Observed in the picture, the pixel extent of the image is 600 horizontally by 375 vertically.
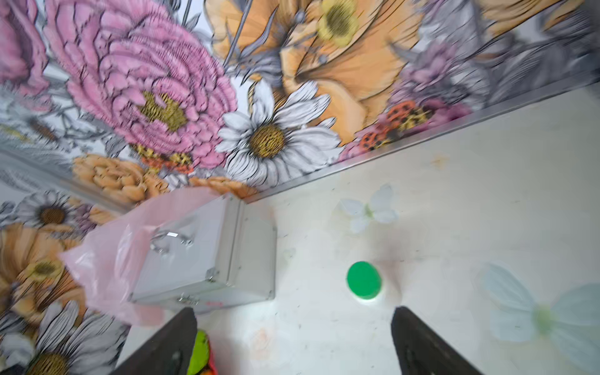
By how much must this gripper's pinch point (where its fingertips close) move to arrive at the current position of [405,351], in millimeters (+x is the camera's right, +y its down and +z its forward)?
(43, 6, -13)

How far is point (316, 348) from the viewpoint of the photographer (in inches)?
13.47

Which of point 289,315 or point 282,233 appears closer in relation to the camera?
point 289,315

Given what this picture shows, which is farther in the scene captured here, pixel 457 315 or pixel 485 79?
pixel 485 79

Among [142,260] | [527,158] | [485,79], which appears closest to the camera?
[527,158]

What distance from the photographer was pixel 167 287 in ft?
1.268

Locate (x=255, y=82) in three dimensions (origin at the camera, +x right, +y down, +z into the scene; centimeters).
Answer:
(-7.3, -19.7, 39.2)

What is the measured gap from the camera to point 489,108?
0.388 metres

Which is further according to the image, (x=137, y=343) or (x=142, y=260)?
(x=137, y=343)

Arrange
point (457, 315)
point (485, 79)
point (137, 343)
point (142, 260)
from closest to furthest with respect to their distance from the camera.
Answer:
point (457, 315)
point (485, 79)
point (142, 260)
point (137, 343)

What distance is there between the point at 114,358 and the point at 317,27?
37.68 inches

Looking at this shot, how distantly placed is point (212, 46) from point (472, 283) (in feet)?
1.675

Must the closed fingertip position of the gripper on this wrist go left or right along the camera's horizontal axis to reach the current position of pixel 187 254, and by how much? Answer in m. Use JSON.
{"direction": "left", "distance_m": 0.198}

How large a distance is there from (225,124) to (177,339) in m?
0.455

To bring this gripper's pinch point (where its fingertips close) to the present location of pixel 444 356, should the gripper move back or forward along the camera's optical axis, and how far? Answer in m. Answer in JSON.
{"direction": "back", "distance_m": 0.031}

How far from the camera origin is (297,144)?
505mm

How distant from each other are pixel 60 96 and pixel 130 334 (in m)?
0.640

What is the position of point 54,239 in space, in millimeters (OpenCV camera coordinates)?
(-670, 111, 586)

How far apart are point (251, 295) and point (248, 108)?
0.346m

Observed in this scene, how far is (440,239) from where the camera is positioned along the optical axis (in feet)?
1.056

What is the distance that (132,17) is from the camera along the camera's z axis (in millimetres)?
324

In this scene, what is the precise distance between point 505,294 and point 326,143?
1.245 ft

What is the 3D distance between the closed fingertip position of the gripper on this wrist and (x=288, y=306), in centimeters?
34.2

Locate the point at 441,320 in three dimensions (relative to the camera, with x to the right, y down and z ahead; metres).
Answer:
(0.195, 0.154, 0.279)

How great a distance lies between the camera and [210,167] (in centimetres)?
58.5

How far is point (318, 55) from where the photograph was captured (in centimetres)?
35.0

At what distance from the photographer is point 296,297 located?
40.1 centimetres
